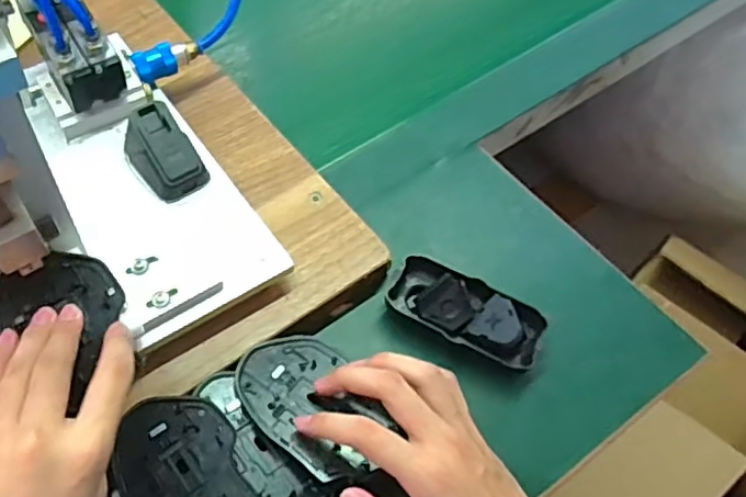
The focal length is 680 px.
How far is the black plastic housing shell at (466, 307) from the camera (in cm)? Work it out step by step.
Edges: (398, 276), (538, 347)
True span ≈ 11.3 cm
Apparent span = √((538 - 398)² + (347 - 276)²) = 157 px
Distance from the camera = focal length × true span / apparent span = 680 × 11.3 / 157 = 48.9 cm
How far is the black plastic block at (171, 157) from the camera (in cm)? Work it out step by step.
Edges: (133, 112), (191, 194)
True span ≈ 7.2 cm
Apparent span = √((191 - 133)² + (194 - 112)²) = 100 px
Distance from the camera = focal length × true span / apparent span = 680 × 7.2 / 100 = 49.0 cm
